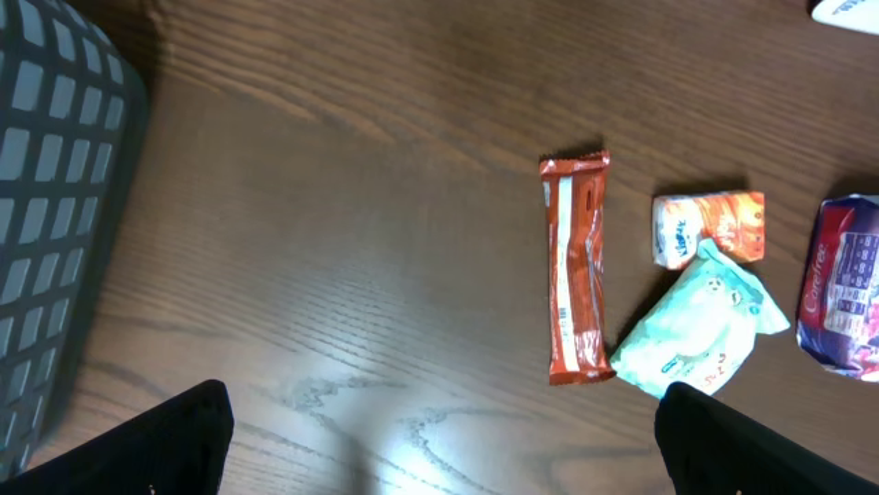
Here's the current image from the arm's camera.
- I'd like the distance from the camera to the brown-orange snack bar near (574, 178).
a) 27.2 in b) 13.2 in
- b)
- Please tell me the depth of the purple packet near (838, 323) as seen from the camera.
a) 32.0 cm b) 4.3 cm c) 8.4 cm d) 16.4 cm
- a)
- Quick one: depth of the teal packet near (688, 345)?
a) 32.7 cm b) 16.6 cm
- a)
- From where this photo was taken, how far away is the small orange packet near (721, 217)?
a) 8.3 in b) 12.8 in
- b)
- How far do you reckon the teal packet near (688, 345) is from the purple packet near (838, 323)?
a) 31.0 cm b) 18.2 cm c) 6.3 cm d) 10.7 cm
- d)
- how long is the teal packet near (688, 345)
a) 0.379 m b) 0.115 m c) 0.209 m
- b)
